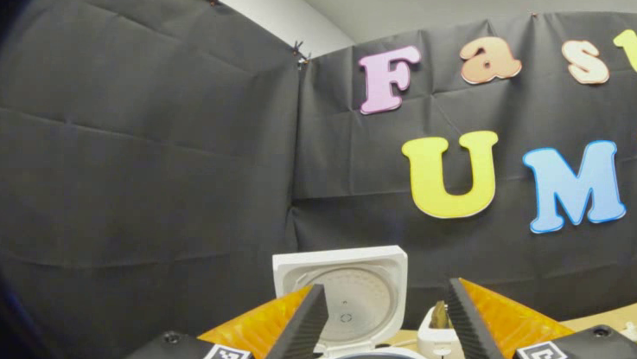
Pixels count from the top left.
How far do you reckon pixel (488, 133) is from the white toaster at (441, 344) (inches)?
30.6in
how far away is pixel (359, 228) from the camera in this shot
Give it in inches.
41.5in
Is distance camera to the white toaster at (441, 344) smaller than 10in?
No
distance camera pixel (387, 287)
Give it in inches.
20.0in
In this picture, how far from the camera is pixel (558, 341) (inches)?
2.0in
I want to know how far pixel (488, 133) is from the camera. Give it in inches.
31.9in
